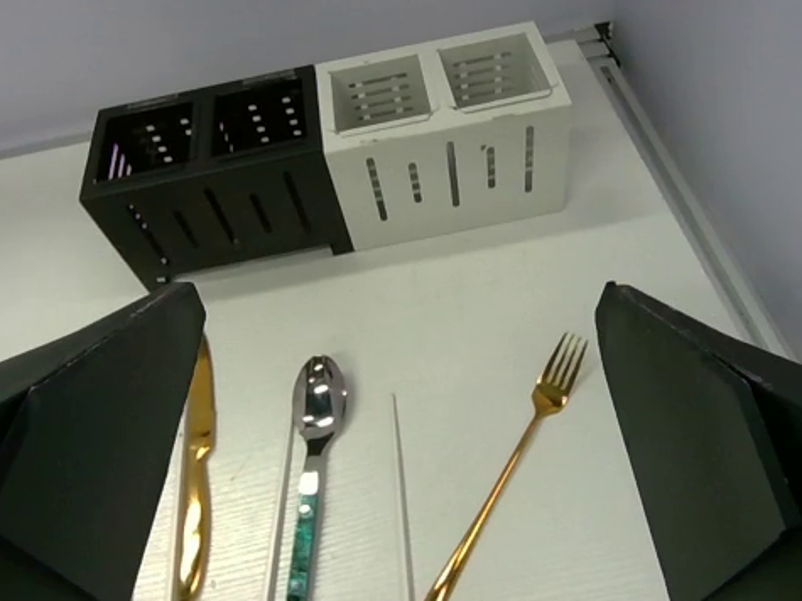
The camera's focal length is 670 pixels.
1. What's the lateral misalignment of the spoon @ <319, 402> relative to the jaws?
Left 5.5 cm.
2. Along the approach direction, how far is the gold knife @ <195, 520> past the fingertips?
Approx. 5.3 cm.
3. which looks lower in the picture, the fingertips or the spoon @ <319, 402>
The spoon @ <319, 402>.
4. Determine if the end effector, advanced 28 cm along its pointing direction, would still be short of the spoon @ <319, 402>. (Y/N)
N.
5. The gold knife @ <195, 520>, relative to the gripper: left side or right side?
Left.
